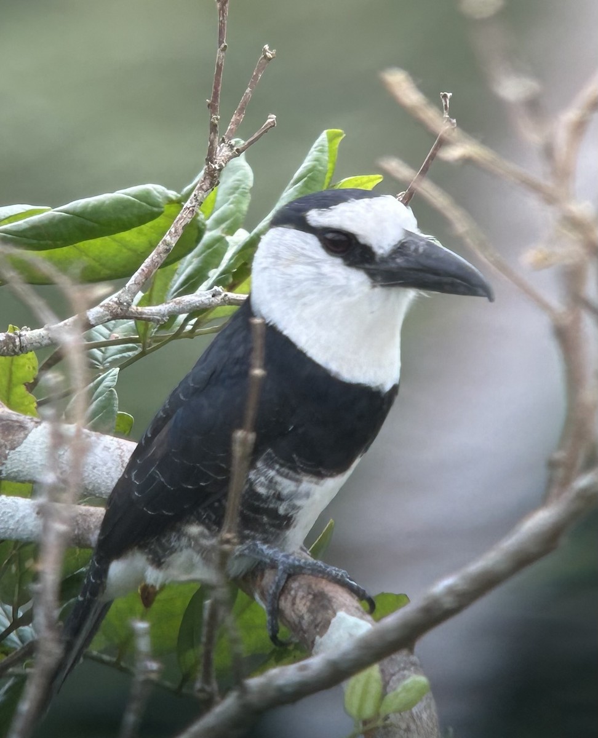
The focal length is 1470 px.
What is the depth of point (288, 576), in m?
0.514
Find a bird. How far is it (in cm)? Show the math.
Pixel: (299, 406)
Opposite edges: (56, 690), (410, 210)
Size in pixels = sqrt((410 - 56)^2 + (690 - 210)^2) = 596 px
True size: about 21.0 cm
Distance from the camera = focal length * true size / size in pixels = 1470 * 21.0 / 596 = 51.8 cm
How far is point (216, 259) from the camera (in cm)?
54.3
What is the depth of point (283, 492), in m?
0.518
